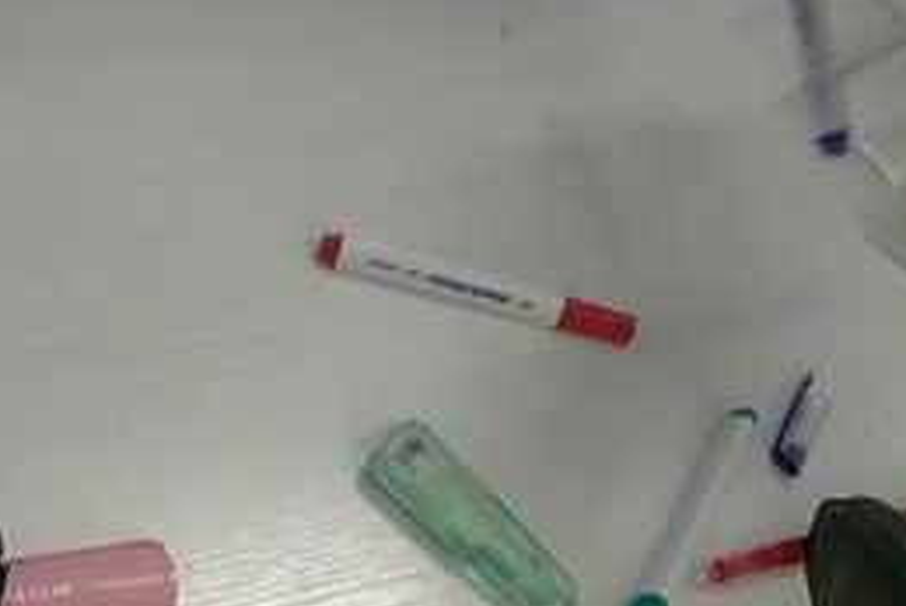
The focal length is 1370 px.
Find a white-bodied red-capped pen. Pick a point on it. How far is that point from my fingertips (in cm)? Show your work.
Where the fingertips would meet: at (400, 523), depth ≈ 14.9 cm
White-bodied red-capped pen: at (393, 267), depth ≈ 49.7 cm
Forward = object depth - fingertip depth = 49.7 - 14.9 = 34.8 cm
Right of the fingertips ≈ -1.6 cm
Down from the fingertips ≈ -5.5 cm
Straight-line distance = √(forward² + right² + down²) = √(34.8² + (-1.6)² + (-5.5)²) = 35.3 cm
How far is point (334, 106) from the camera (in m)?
0.53
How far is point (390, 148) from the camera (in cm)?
53.0
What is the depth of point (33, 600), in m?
0.39
